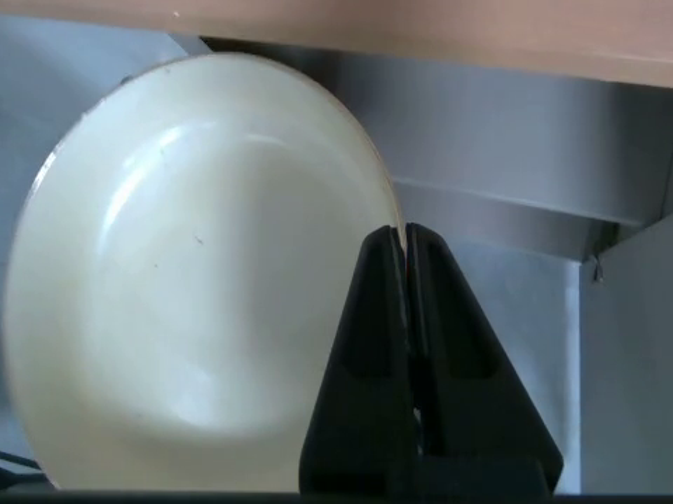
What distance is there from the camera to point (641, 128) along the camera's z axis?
0.439 metres

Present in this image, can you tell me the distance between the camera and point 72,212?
0.162 metres

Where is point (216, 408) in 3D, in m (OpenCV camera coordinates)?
(-0.041, 0.053, 0.159)

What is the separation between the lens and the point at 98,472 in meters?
0.148

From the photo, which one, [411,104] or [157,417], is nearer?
[157,417]

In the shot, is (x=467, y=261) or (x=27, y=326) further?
(x=467, y=261)

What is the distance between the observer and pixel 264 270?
161 mm

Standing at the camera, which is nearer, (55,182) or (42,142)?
(55,182)

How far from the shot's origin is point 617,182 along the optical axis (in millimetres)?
443

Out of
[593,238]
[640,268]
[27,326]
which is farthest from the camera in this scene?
[593,238]

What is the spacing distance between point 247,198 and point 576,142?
41.9 centimetres

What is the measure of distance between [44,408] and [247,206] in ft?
0.296

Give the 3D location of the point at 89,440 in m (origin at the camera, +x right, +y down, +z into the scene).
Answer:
(-0.079, 0.060, 0.151)

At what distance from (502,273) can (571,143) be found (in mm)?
415

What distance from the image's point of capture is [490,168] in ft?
1.579

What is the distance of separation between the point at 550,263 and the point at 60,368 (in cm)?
81.8

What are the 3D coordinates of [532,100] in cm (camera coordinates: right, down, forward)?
(20.9, -16.2, 47.2)

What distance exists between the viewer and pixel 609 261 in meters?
0.545

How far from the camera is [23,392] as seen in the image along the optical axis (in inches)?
5.91

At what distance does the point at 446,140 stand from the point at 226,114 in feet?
1.249

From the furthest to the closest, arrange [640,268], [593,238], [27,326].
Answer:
[593,238] → [640,268] → [27,326]

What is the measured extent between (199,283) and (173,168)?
0.042 m

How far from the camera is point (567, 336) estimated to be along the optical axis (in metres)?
0.785
